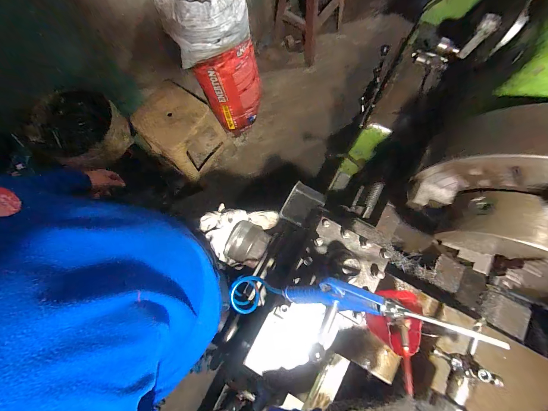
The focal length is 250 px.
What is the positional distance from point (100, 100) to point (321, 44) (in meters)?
1.569

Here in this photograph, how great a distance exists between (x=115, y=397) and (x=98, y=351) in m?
0.040

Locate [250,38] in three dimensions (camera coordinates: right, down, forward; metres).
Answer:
(-0.125, -0.875, 1.303)

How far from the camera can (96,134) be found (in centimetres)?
91.1

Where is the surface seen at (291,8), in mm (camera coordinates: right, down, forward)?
(117, -1345, 1689)

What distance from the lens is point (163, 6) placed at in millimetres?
986

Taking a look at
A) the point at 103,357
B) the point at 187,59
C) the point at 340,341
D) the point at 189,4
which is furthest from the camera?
the point at 187,59

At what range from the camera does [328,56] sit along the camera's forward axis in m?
1.853

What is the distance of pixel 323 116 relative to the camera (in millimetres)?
1735

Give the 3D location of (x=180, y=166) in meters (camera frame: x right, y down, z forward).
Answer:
(-0.483, -0.199, 1.281)

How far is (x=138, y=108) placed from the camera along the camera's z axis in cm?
119.0

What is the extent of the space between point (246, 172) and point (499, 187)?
4.485 ft

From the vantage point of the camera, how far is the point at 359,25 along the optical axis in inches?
68.60

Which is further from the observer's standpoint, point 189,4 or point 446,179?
point 189,4

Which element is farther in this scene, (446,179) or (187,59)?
(187,59)

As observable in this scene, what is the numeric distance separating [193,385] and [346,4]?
2.545m

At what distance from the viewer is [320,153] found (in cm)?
162.0

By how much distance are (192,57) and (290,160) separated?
2.632 ft

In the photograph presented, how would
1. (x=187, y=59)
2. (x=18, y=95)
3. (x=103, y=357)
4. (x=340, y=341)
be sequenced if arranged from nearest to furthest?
(x=103, y=357), (x=340, y=341), (x=18, y=95), (x=187, y=59)

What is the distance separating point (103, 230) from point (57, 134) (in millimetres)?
793

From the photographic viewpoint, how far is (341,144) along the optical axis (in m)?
1.608

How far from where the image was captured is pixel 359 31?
1.745 m

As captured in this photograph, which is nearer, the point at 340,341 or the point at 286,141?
the point at 340,341
